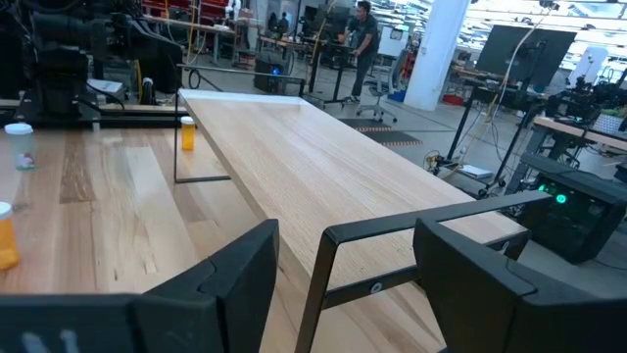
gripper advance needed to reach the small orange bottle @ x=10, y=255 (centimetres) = 15.7
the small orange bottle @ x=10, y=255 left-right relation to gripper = left
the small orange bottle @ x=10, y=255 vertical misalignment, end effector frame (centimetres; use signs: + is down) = 12.0
